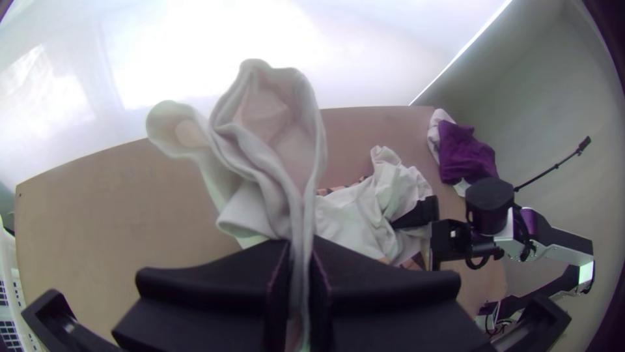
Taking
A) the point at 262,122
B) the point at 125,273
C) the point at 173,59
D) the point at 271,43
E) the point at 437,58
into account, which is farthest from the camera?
the point at 437,58

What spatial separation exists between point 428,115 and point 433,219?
18.81 inches

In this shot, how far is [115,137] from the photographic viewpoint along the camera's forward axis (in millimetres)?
514

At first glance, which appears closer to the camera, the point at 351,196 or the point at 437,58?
the point at 351,196

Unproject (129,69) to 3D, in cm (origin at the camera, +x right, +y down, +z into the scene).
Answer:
(-39.4, -26.1, 37.0)

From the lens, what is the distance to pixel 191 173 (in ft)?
1.034

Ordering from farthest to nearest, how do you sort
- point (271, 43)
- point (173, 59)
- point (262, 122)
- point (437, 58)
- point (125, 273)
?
point (437, 58), point (271, 43), point (173, 59), point (125, 273), point (262, 122)

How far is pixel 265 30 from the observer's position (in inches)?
18.02

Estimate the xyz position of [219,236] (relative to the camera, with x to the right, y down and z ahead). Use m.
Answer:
(-0.108, 0.079, 0.293)

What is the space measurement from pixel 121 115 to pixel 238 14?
1.369ft

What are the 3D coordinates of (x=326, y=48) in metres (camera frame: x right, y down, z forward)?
(0.087, -0.384, 0.571)

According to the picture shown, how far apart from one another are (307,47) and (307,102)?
1.771 feet

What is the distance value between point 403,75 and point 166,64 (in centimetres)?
85.9

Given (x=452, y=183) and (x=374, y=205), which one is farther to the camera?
(x=452, y=183)

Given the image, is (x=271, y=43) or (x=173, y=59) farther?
(x=271, y=43)

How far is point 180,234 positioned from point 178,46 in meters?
0.414

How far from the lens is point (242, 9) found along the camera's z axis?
379 millimetres

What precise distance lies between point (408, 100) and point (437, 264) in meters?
0.967

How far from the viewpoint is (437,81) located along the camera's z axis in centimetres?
88.7

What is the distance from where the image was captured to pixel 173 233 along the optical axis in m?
0.272

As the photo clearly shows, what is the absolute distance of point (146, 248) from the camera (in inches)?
9.82

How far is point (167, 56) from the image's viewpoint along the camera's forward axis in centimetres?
40.2

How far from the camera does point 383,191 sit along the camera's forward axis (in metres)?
0.348
